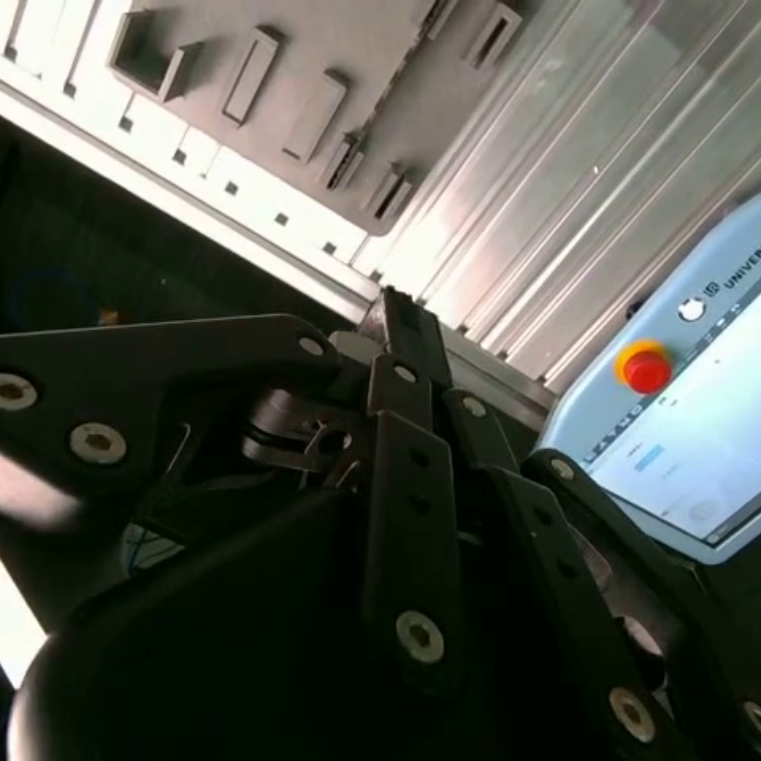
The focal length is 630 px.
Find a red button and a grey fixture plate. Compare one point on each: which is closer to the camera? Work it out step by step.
Red button: at (646, 371), depth ≈ 42.7 cm
Grey fixture plate: at (181, 51), depth ≈ 35.1 cm
Compare the depths: 35.1 < 42.7
Closer: grey fixture plate
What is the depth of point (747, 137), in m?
0.398
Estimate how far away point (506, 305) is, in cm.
46.9
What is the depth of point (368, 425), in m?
0.105
